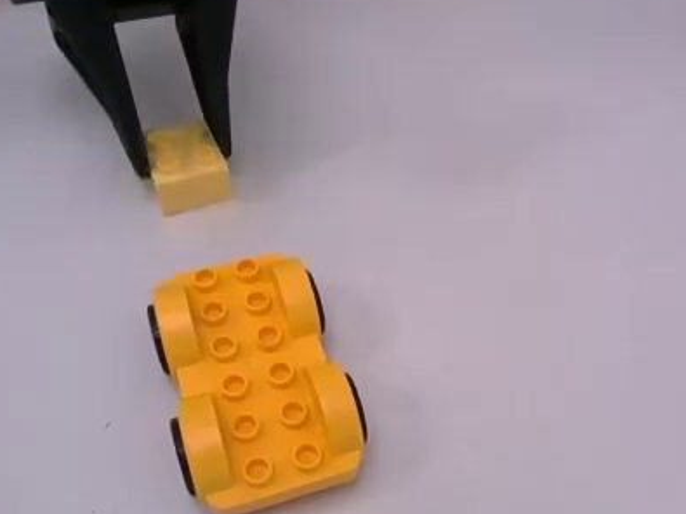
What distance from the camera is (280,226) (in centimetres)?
30.6

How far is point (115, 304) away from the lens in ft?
0.907

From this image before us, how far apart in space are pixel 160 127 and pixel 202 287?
0.320 feet

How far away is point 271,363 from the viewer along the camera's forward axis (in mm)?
233

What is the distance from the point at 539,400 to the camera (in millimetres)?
253

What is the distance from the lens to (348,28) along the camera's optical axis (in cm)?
40.8

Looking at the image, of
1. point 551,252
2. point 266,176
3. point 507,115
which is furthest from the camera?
point 507,115

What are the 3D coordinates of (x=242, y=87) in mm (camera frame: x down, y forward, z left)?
(-88, 368, 52)

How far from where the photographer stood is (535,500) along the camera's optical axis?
0.227 meters

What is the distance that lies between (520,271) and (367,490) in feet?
0.393

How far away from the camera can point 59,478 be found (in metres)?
0.229

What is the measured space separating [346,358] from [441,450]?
5.1cm

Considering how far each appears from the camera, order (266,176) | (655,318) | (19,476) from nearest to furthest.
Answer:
1. (19,476)
2. (655,318)
3. (266,176)

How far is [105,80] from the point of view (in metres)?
0.278

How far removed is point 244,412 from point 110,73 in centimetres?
14.8

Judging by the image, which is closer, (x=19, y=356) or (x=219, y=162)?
(x=19, y=356)

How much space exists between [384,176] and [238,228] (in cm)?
7.5

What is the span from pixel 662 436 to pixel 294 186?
19.0 cm

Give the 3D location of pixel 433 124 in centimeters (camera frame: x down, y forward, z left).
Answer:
(-6.8, 35.5, -4.7)

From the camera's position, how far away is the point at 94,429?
0.789 ft

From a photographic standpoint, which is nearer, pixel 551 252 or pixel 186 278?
pixel 186 278

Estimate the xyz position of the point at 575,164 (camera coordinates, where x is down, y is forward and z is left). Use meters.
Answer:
(-0.046, 0.340, -0.116)

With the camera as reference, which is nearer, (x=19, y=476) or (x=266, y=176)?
(x=19, y=476)
